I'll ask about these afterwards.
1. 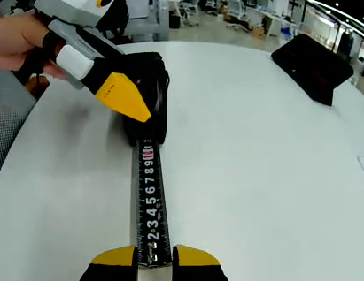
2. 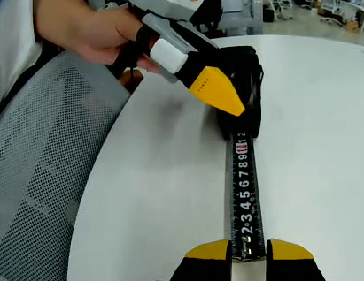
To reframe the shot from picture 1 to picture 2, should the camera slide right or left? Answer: Left.
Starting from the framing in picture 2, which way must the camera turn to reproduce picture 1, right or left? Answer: Right.
